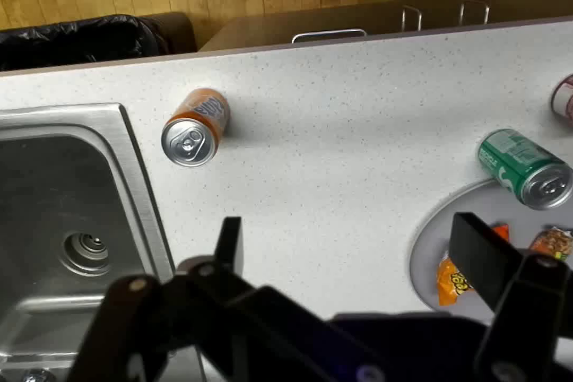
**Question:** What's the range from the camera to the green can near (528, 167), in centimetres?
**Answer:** Approximately 40 centimetres.

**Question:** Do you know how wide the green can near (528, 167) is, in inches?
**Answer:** Something like 2 inches.

